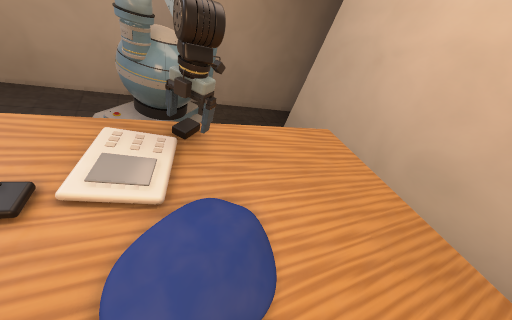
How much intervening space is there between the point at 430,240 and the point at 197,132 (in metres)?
0.717

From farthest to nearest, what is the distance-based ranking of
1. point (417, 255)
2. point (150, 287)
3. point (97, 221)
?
1. point (417, 255)
2. point (97, 221)
3. point (150, 287)

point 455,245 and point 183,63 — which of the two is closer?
point 183,63

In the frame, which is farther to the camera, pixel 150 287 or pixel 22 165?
pixel 22 165

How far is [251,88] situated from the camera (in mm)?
2362

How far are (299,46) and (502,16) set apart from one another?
174.0cm

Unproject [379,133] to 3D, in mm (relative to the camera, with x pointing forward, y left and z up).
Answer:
(1128, -723, 155)

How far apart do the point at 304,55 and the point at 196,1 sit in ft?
7.640

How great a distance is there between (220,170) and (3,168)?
0.369 metres

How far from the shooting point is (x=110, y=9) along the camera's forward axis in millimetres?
1444

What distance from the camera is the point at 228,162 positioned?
0.507 m

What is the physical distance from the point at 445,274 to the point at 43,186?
0.843 meters

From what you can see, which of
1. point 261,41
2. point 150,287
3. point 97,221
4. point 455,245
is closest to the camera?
point 150,287

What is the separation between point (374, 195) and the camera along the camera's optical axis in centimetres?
60.6

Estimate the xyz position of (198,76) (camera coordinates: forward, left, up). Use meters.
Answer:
(0.419, 0.125, 0.182)

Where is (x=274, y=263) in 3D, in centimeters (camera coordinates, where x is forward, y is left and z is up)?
(34.1, -3.3, -18.3)

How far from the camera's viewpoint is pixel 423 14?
3.046 ft

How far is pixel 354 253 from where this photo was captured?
16.44 inches

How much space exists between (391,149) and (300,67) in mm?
1755

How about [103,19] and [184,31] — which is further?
[103,19]

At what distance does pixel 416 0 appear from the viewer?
94.9 cm

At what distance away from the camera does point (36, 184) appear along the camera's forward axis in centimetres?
32.0

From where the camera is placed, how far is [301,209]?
464 millimetres
